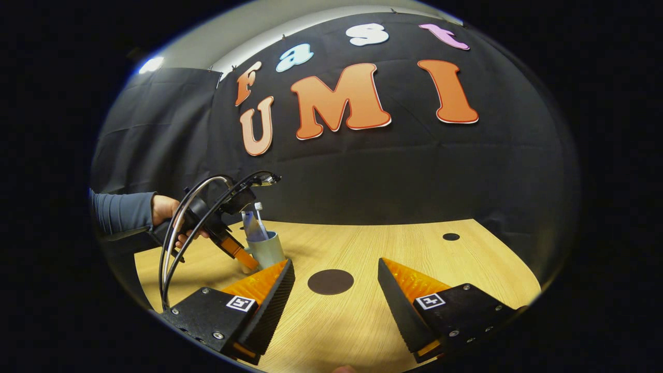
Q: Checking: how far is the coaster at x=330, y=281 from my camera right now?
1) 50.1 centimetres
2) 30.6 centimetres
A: 2) 30.6 centimetres
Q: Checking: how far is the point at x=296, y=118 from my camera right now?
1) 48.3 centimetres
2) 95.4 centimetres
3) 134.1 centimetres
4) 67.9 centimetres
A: 4) 67.9 centimetres
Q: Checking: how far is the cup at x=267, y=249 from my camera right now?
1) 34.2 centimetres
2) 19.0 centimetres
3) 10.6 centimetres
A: 1) 34.2 centimetres
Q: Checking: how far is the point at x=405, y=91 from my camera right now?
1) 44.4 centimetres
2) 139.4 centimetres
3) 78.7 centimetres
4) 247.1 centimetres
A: 1) 44.4 centimetres
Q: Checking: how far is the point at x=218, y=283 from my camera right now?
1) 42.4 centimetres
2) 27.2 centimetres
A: 2) 27.2 centimetres
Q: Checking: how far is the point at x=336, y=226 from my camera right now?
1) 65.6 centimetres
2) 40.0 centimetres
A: 1) 65.6 centimetres
